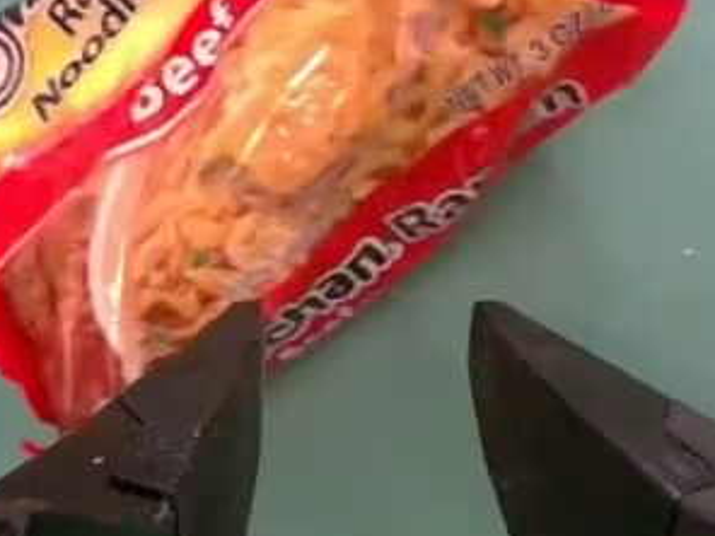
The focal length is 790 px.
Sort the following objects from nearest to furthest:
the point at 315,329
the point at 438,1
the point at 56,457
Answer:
1. the point at 56,457
2. the point at 438,1
3. the point at 315,329

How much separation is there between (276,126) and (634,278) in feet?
0.22

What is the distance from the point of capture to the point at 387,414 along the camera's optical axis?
5.98 inches

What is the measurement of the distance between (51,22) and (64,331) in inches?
2.33

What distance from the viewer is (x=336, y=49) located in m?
0.12

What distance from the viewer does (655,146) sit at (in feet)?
0.47

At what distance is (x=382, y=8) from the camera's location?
0.384ft

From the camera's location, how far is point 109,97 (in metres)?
0.14

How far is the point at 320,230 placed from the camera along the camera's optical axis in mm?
126

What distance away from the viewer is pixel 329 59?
0.393 feet

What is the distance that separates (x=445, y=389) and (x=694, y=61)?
76mm

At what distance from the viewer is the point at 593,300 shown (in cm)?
14.2

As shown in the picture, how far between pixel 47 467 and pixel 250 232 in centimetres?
6.6

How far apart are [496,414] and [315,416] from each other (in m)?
0.06

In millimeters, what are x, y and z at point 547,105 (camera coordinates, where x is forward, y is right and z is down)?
(121, 29, -25)

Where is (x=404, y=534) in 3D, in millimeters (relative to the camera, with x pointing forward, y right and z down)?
(145, 8, 48)

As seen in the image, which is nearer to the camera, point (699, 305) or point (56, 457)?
point (56, 457)

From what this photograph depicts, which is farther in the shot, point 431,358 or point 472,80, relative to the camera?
point 431,358

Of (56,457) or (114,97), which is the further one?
(114,97)

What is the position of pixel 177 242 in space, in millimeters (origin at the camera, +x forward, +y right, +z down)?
(128, -30, -4)

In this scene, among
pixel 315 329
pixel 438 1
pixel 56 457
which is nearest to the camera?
pixel 56 457

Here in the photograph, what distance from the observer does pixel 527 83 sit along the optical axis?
0.383 ft

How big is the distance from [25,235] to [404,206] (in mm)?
70
